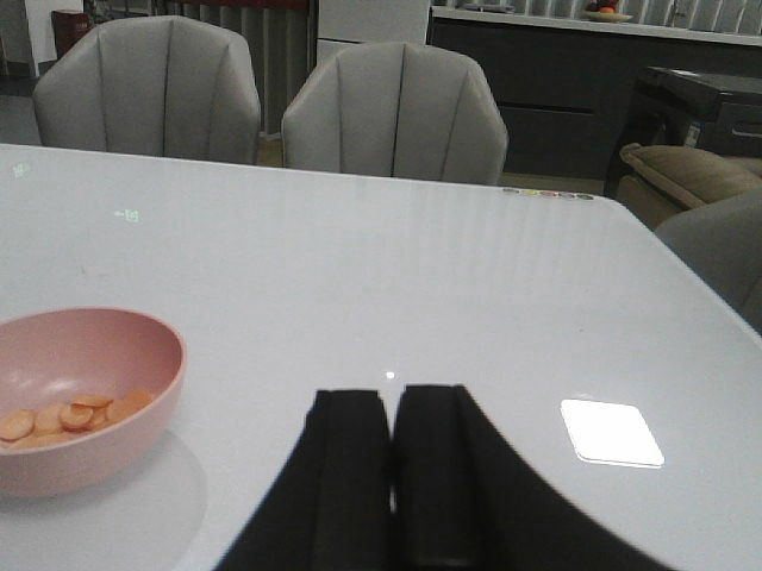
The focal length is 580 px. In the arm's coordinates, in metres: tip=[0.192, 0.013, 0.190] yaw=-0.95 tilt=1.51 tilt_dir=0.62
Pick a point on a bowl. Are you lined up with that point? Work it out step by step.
Bowl: at (62, 356)
Going straight down, the gripper lands at: (392, 432)
Error right in the picture: about -0.202 m
Error up in the picture: about 0.225 m
Picture right, in the arm's axes = (cos(yaw), sin(yaw)) = (cos(-0.95), sin(-0.95)) = (0.582, -0.813)
Picture up, in the arm's axes = (-sin(yaw), cos(yaw)) = (0.813, 0.582)
Move = error right * picture right + error up * picture up = -0.202 * (0.582, -0.813) + 0.225 * (0.813, 0.582) = (0.065, 0.295) m
New position = tip + move = (0.192, 0.013) + (0.065, 0.295) = (0.257, 0.308) m
Length of the move = sqrt(0.065^2 + 0.295^2) = 0.302 m
Lined up (within 0.02 m)? 0.302 >= 0.02, so no
